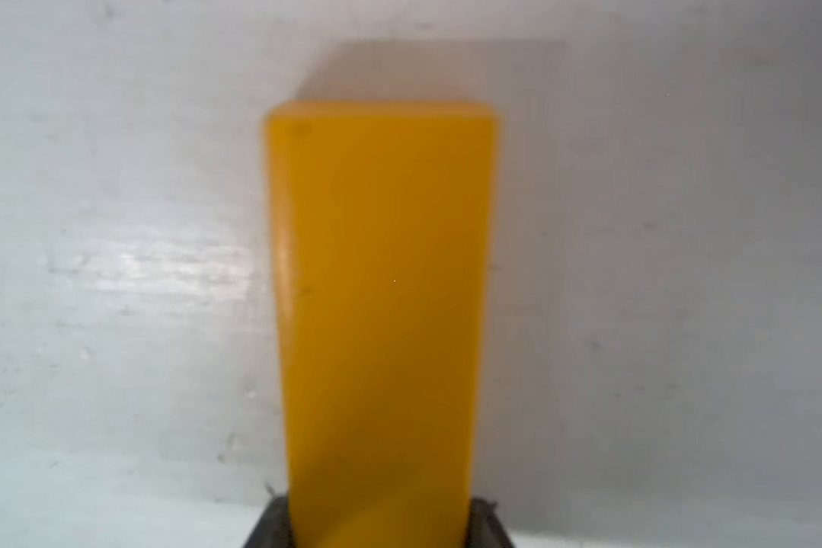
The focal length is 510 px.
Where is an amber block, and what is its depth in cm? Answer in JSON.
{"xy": [381, 293], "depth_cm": 7.0}
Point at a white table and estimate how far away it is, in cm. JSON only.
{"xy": [743, 176], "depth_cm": 7.4}
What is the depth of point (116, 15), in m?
0.072
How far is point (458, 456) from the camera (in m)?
0.078
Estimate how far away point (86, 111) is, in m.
0.077
